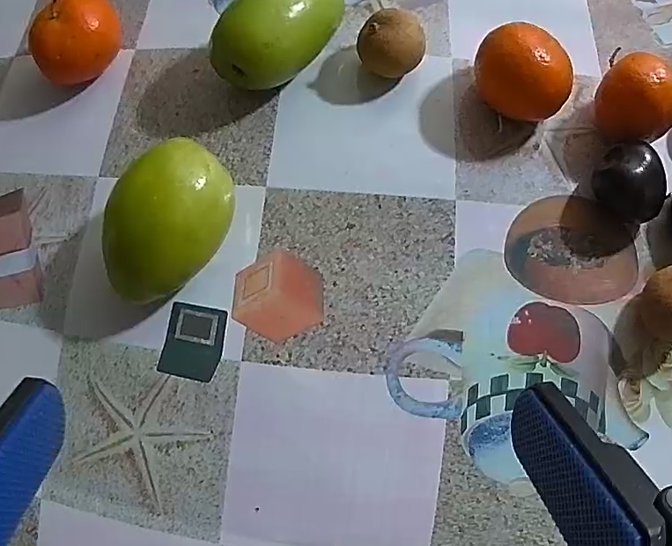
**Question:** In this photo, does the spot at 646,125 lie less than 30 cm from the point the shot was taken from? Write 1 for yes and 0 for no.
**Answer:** 1

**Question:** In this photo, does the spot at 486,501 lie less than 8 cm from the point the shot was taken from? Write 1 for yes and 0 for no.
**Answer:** 0

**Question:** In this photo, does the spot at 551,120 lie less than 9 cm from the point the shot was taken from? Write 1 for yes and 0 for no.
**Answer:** 0

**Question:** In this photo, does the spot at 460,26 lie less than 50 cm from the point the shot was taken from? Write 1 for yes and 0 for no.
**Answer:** 1

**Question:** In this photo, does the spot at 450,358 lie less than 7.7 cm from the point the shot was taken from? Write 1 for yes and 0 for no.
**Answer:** 0

